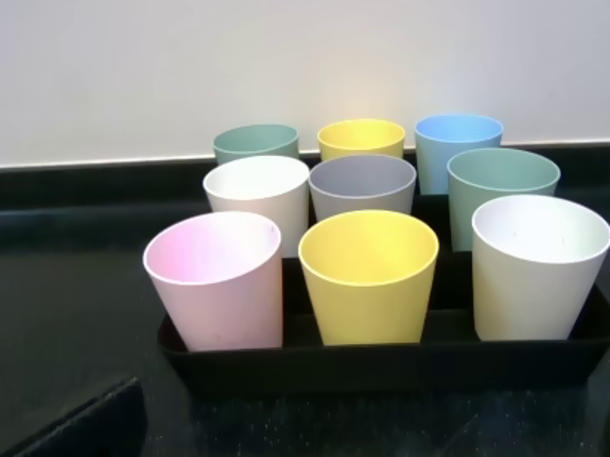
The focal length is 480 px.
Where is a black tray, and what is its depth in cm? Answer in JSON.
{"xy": [389, 365], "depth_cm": 26.5}
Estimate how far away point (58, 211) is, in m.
0.509
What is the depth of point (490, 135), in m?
0.413
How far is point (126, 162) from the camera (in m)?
0.495
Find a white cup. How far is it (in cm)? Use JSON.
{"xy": [539, 264], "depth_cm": 23.9}
